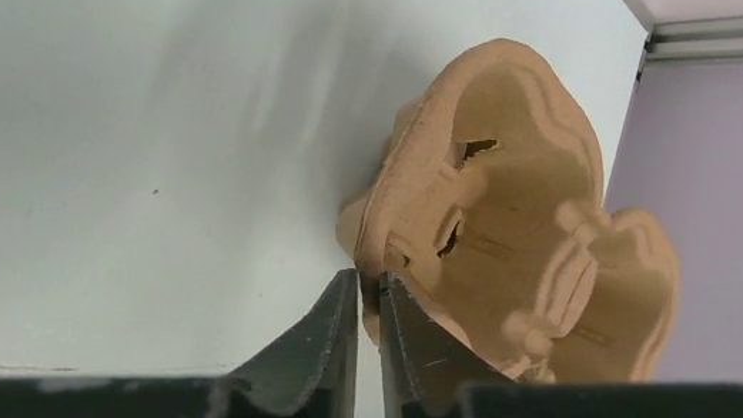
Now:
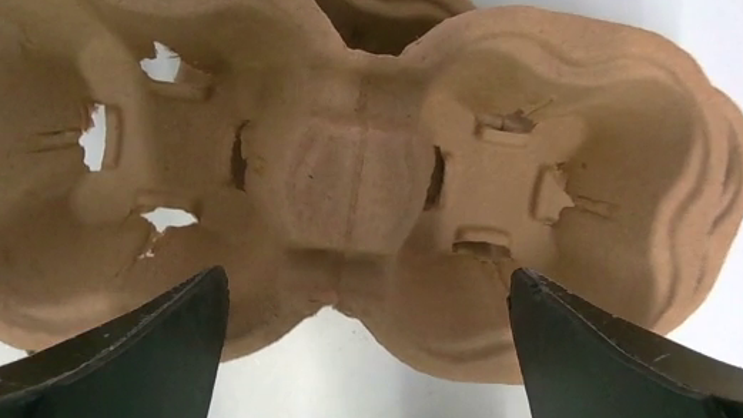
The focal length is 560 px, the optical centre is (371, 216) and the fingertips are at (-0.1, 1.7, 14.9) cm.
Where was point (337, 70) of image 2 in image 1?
[595, 220]
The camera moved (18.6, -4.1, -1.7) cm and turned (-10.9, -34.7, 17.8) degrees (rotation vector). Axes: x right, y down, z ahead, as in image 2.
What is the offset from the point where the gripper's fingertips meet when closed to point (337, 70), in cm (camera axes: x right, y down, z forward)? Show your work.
Match in image 1: (595, 220)
Lens distortion: small
Without the rotation = (595, 220) rotated by (10.9, 34.7, -17.8) degrees = (1193, -126)
Parallax in x = 1193 - 337 = 856 px
Pixels from centre = 1193 - 371 = 822 px
Depth = (focal length * move right - pixels from centre * move ahead) / parallax = (560 * 18.6 - 822 * (-1.7)) / 856 = (10416 - (-1397.4)) / 856 = 11813.4 / 856 = 13.8 cm
Right of the camera = (x - centre x) * depth / focal length = (337 - 371) * 13.8 / 560 = -0.8 cm
Down from the camera = (y - centre y) * depth / focal length = (70 - 216) * 13.8 / 560 = -3.6 cm
Offset = (right, down, depth) - fingertips = (-0.8, -3.6, 13.8) - (-0.1, 1.7, 14.9) = (-0.7, -5.3, -1.1) cm
Between the fingers? no
